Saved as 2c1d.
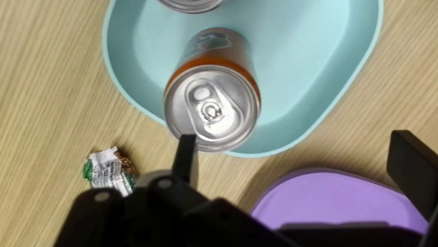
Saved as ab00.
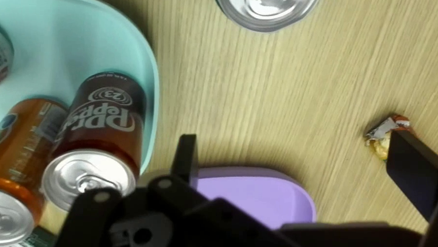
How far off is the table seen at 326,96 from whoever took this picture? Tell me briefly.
33.4 cm from the camera.
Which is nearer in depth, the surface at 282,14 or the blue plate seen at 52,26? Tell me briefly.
The surface at 282,14.
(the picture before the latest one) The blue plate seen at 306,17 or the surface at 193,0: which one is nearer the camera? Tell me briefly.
That's the surface at 193,0.
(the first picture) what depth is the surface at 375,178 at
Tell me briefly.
The surface at 375,178 sits about 35.0 cm away.
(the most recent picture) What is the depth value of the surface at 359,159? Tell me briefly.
I'd say 37.6 cm.
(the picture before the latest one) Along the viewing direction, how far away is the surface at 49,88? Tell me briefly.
Roughly 32.0 cm.
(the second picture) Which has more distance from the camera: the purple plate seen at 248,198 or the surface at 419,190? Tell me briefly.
The purple plate seen at 248,198.
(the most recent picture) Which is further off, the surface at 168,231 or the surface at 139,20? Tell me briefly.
The more distant is the surface at 139,20.
